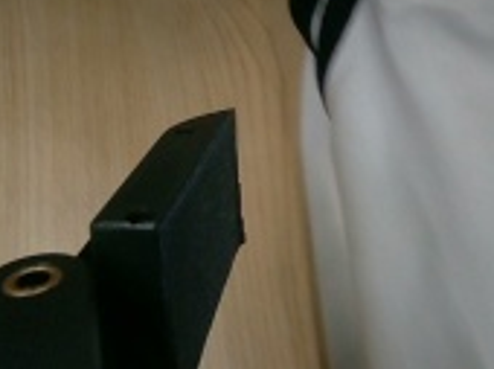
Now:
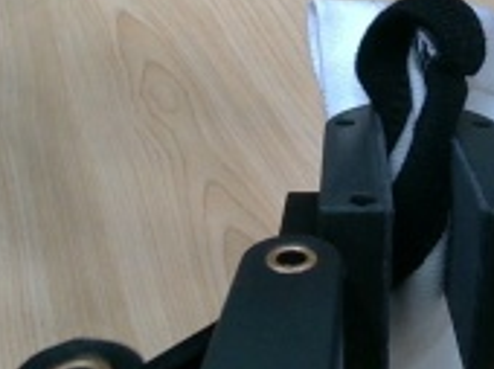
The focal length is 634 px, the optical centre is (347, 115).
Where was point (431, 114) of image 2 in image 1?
moved
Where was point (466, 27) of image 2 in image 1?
moved
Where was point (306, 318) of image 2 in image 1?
on the gripper
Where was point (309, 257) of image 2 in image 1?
on the gripper
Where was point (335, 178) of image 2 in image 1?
on the gripper
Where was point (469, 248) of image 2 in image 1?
on the gripper
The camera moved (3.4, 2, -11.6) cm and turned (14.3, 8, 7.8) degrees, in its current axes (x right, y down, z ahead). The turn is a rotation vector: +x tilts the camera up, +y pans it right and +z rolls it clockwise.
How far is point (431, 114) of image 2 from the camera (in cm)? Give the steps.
Same point in image 1: it moved, so can't triangulate
Depth ~ 10.3 cm
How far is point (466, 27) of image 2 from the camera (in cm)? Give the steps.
Same point in image 1: it moved, so can't triangulate
Depth ~ 11.3 cm
